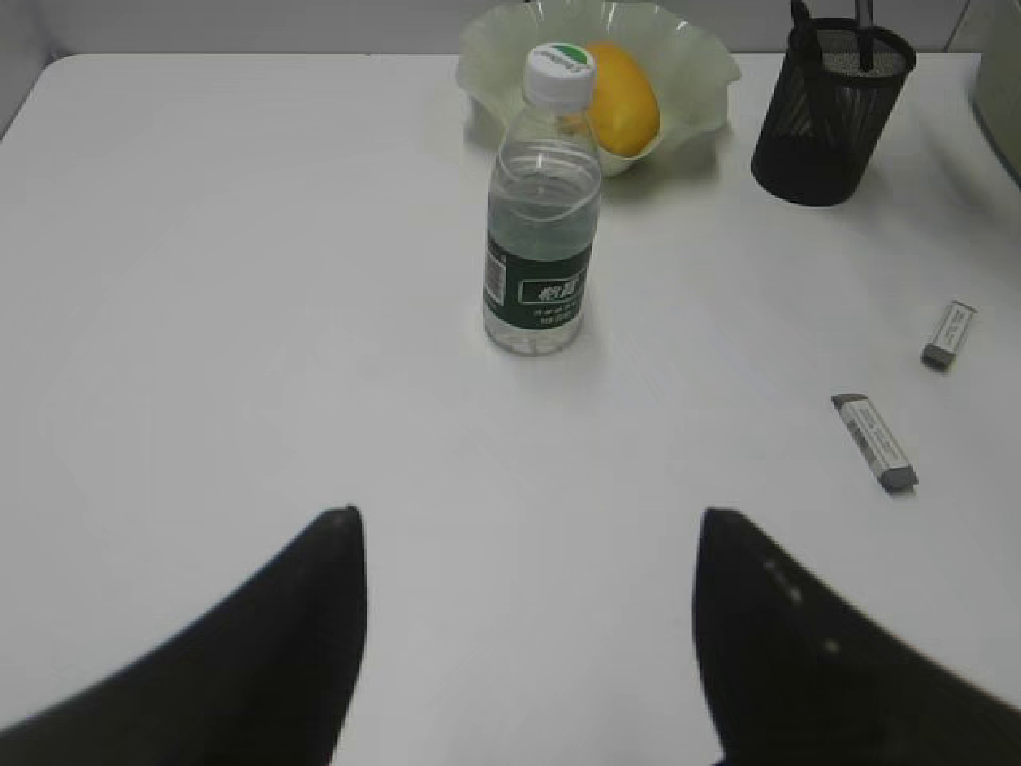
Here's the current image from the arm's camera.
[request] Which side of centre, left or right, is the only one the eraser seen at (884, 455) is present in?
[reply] right
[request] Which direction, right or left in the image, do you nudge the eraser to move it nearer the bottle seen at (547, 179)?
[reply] left
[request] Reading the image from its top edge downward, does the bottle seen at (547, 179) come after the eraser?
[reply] no
